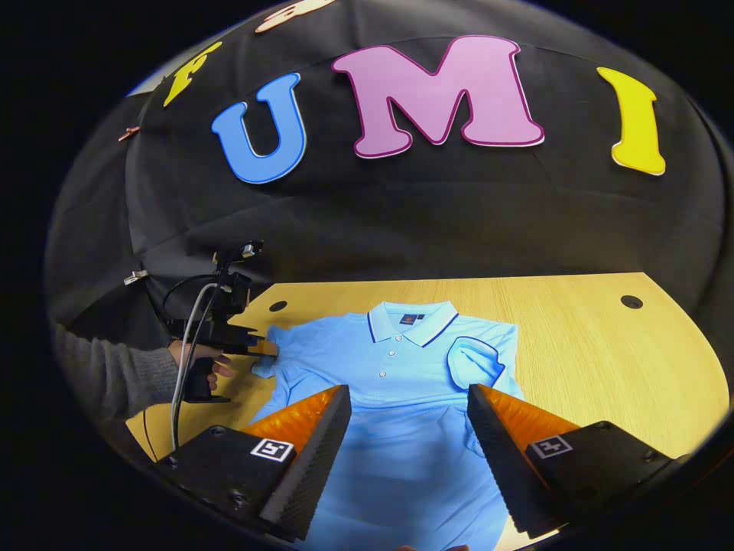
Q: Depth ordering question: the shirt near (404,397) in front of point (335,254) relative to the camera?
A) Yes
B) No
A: A)
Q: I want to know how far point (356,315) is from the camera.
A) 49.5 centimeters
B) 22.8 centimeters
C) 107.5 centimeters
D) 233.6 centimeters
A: A)
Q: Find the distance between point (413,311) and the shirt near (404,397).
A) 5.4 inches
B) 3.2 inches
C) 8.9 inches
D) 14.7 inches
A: C)
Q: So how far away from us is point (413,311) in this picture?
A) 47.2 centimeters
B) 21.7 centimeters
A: A)
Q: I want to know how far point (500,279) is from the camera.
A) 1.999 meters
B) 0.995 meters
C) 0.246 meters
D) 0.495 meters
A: D)
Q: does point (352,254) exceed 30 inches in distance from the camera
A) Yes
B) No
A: B)
